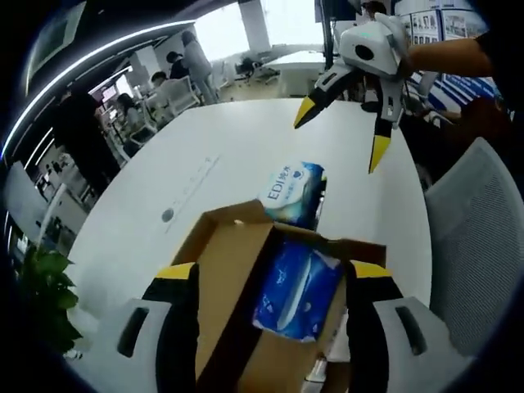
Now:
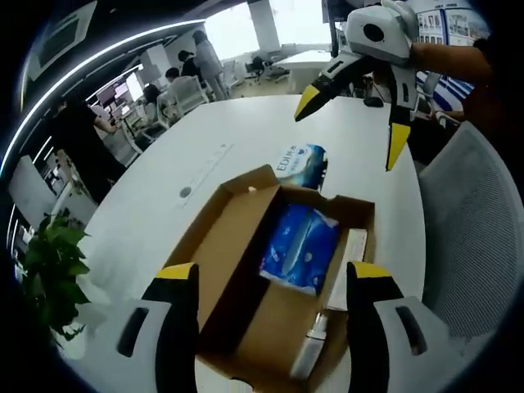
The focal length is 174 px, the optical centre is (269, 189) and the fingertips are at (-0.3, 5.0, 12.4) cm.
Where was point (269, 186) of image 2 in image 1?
[260, 222]
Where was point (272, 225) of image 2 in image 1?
[265, 268]
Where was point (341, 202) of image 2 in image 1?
[346, 243]
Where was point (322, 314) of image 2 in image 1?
[322, 359]
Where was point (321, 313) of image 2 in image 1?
[320, 357]
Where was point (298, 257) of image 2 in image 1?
[296, 309]
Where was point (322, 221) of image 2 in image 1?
[323, 263]
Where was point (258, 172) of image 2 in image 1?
[246, 206]
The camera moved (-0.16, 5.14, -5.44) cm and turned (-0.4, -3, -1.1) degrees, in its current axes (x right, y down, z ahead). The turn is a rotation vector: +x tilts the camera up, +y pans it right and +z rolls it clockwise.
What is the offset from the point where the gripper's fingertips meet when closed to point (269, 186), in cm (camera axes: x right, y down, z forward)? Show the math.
Same point in image 1: (260, 222)
Lens distortion: small
Without the rotation = (260, 222) rotated by (0.4, 3, 1.1) degrees = (269, 221)
Parallax in y = 221 − 186 = 35 px
Pixels from centre = 221 − 189 = 32 px
Depth = (focal length × move down − pixels from centre × move ahead) / parallax = (174 × 5.14 − 32 × (-5.44)) / 35 = (894.36 − (-174.08)) / 35 = 1068.44 / 35 = 30.5 cm
Right of the camera = (x − centre x) × depth / focal length = (269 − 269) × 30.5 / 174 = 0.0 cm
Down from the camera = (y − centre y) × depth / focal length = (186 − 189) × 30.5 / 174 = -0.5 cm
From the fingertips = (right, down, depth) − fingertips = (0.0, -0.5, 30.5) − (-0.3, 5.0, 12.4) = (0.3, -5.5, 18.1) cm
Between the fingers? no
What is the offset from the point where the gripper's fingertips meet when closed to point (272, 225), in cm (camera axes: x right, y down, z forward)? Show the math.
Same point in image 1: (265, 268)
Lens distortion: too large to triangulate
Estimated depth ≈ 26.9 cm
Right of the camera = (x − centre x) × depth / focal length = (272 − 269) × 26.9 / 174 = 0.5 cm
Down from the camera = (y − centre y) × depth / focal length = (225 − 189) × 26.9 / 174 = 5.6 cm
From the fingertips = (right, down, depth) − fingertips = (0.5, 5.6, 26.9) − (-0.3, 5.0, 12.4) = (0.8, 0.6, 14.5) cm
Between the fingers? no
